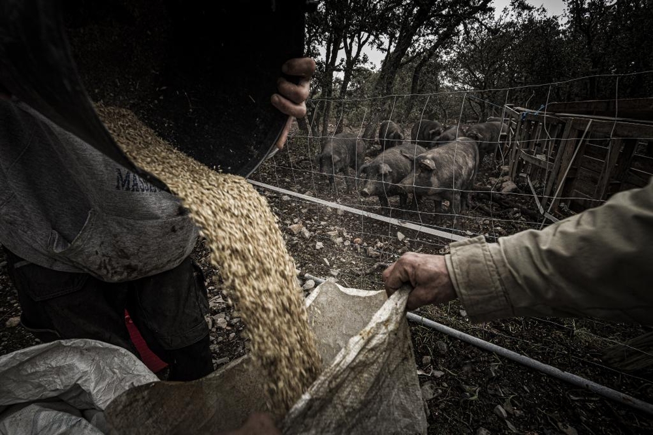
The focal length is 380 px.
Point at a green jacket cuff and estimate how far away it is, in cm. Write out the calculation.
Position in the image: (480, 279)
Opposite edges: (465, 240), (494, 318)
Apparent size = sqrt((494 - 465)^2 + (318 - 240)^2) = 83 px
True size: about 14.0 cm
Distance = focal length * true size / apparent size = 380 * 14.0 / 83 = 64.1 cm
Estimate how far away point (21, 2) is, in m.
0.383
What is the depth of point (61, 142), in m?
0.666
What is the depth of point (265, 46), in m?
0.772
